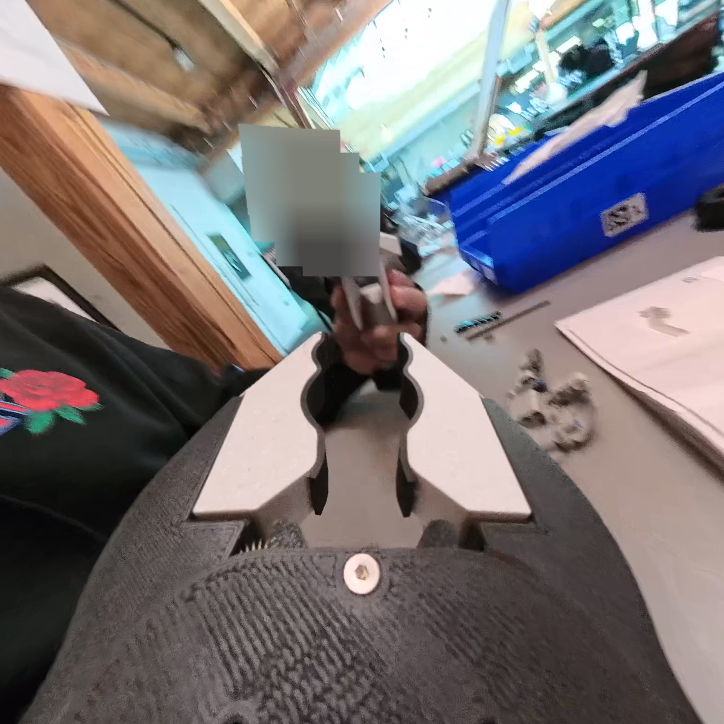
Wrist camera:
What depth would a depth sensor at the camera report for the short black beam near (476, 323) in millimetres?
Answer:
381
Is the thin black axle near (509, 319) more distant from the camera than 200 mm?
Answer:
yes
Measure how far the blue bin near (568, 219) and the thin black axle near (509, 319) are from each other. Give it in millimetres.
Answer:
127
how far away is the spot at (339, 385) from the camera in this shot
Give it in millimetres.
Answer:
366
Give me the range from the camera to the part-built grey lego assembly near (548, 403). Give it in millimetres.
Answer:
213
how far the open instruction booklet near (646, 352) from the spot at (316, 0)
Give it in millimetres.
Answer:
5673
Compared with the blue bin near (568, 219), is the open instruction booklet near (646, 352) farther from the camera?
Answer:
no
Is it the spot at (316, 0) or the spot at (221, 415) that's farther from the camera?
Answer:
spot at (316, 0)
